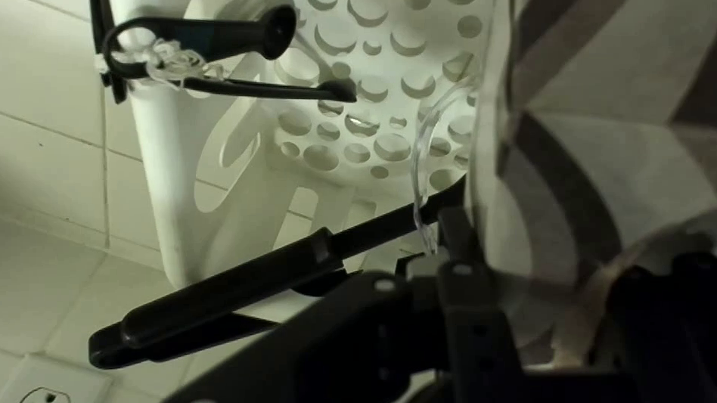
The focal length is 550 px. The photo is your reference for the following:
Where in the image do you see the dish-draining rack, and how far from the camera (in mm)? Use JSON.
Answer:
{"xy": [166, 182], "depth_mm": 283}

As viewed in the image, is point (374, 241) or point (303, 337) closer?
point (303, 337)

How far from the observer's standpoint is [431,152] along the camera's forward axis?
1.232 feet

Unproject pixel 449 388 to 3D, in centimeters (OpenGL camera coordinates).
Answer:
(1.5, -3.0, -9.1)

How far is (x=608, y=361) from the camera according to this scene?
0.308 ft

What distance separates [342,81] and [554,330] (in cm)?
26.7

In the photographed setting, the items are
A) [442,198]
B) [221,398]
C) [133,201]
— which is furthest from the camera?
[133,201]

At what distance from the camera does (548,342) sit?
0.361 ft

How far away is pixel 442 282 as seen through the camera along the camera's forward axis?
12.4 centimetres

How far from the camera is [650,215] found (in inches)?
4.01

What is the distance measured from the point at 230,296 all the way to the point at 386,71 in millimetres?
164

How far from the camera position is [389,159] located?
1.278 feet

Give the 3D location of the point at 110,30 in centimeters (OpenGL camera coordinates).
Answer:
(-10.1, 7.0, -22.5)

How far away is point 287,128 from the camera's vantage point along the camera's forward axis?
1.261ft

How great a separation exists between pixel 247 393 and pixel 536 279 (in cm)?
6.5

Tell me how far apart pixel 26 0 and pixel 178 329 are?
231 millimetres

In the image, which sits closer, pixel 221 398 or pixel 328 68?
pixel 221 398

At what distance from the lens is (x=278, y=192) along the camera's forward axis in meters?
0.395
